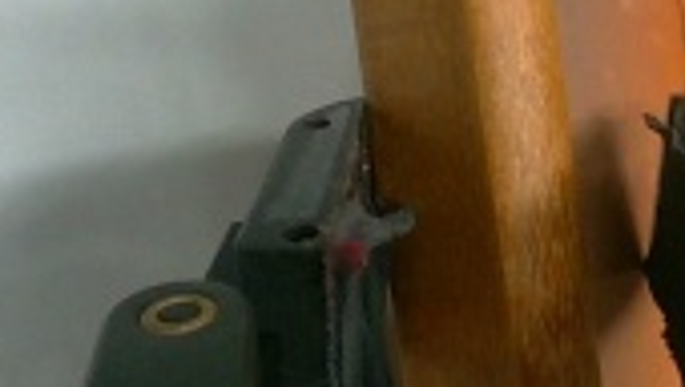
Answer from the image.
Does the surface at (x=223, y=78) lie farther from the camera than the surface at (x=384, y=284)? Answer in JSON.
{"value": true}

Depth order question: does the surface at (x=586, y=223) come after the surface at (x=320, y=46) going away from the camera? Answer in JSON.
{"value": false}

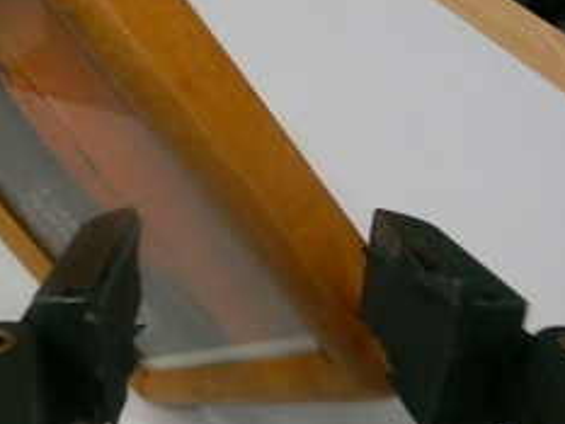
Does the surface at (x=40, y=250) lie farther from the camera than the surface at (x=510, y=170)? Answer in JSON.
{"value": false}

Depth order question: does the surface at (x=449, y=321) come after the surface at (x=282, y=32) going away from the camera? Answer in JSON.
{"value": false}

